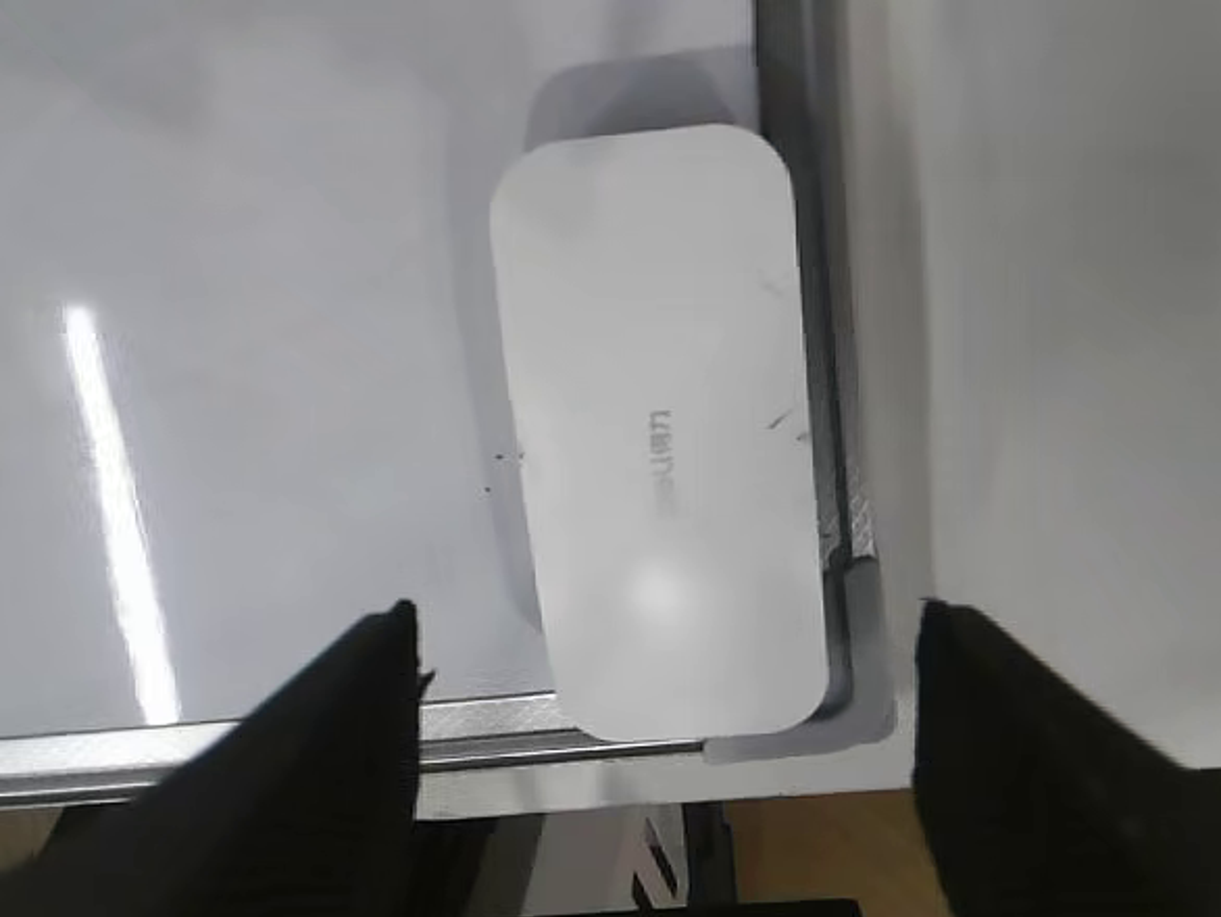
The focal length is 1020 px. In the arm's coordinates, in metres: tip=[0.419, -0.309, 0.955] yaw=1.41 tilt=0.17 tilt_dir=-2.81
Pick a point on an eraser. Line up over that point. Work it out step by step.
Eraser: at (657, 426)
Going straight down, the gripper lands at: (690, 461)
Error right in the image ≈ -0.007 m
Error up in the image ≈ 0.007 m
Image right, in the arm's axes = (cos(yaw), sin(yaw)) = (cos(1.41), sin(1.41)) = (0.160, 0.987)
Image up, in the arm's axes = (-sin(yaw), cos(yaw)) = (-0.987, 0.160)
Move = error right * image right + error up * image up = -0.007 * (0.160, 0.987) + 0.007 * (-0.987, 0.160) = (-0.008, -0.006) m
New position = tip + move = (0.419, -0.309) + (-0.008, -0.006) = (0.411, -0.315) m
Length of the move = sqrt((-0.008)^2 + (-0.006)^2) = 0.010 m
Already lined up (within 0.02 m)? 0.010 < 0.02, so yes
